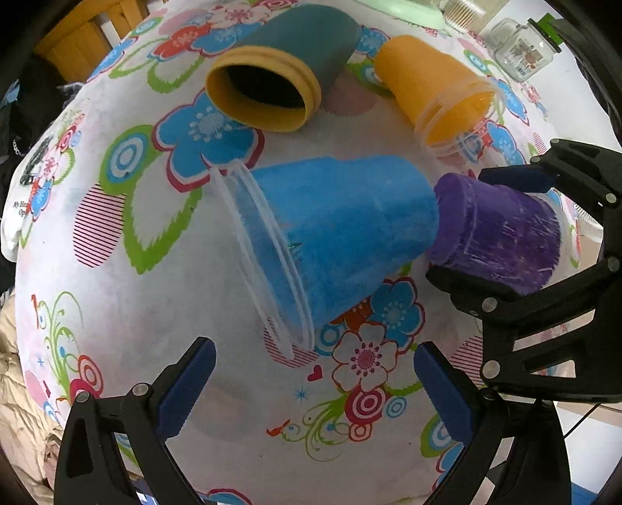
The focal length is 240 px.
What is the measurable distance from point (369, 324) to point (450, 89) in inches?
5.63

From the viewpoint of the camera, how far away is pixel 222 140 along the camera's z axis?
12.6 centimetres

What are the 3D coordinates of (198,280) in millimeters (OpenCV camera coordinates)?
(-63, 5, 121)

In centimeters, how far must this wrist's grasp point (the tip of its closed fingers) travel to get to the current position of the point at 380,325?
4.0

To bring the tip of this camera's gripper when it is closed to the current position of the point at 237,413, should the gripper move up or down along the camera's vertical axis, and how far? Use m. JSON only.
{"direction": "down", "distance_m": 0.051}

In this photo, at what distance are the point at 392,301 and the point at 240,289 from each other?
3.42 inches

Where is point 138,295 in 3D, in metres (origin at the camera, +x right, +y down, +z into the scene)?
(-0.105, 0.015, 0.115)

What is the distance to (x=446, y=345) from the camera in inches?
5.50

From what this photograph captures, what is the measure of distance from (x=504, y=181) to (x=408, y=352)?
5.09 inches

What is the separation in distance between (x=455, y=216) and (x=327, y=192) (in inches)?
2.88

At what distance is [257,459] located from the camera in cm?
11.8

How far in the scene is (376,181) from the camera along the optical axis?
0.078 metres

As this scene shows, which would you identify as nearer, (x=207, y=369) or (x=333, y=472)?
(x=207, y=369)

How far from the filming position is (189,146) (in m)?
0.123

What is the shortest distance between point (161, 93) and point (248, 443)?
262mm

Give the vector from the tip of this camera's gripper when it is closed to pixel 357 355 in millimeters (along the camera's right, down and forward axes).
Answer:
(26, 14, 0)

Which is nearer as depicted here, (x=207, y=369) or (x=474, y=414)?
(x=474, y=414)

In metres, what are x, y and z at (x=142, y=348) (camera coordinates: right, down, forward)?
(-0.104, 0.048, 0.113)

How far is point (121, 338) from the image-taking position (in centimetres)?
11.1

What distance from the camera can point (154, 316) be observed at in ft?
0.380

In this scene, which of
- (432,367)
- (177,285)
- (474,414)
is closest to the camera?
(474,414)

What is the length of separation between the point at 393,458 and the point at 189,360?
0.522ft

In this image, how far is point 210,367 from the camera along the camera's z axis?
10.1 cm

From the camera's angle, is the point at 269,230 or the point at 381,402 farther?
the point at 381,402

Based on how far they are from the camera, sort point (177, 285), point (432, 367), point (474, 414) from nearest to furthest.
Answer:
point (474, 414) < point (432, 367) < point (177, 285)

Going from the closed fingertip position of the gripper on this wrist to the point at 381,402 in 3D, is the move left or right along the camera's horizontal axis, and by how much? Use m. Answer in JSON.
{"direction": "right", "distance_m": 0.044}

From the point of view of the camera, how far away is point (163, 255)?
11.9 centimetres
